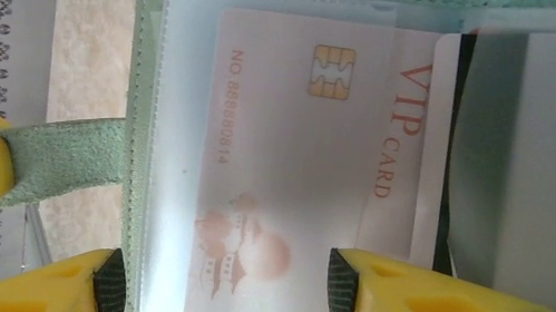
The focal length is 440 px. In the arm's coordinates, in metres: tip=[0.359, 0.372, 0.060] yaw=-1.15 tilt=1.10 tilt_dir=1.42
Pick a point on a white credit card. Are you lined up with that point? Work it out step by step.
White credit card: pixel (312, 147)
Where the gripper would land if it went straight down: (298, 256)
Offset right in the picture ≈ 0.003 m
Offset up in the picture ≈ 0.026 m
Picture right, in the arm's axes = (cos(yaw), sin(yaw)) = (cos(-1.15), sin(-1.15)) = (0.408, -0.913)
Picture up, in the arm's axes = (-sin(yaw), cos(yaw)) = (0.913, 0.408)
Move = offset right × picture right + offset up × picture up = 0.003 × (0.408, -0.913) + 0.026 × (0.913, 0.408) = (0.025, 0.008) m
New position = tip + move = (0.359, 0.372) + (0.025, 0.008) = (0.384, 0.380) m
Distance to move = √(0.025² + 0.008²) = 0.026 m
Lined up (within 0.02 m)? 0.026 ≥ 0.02, so no
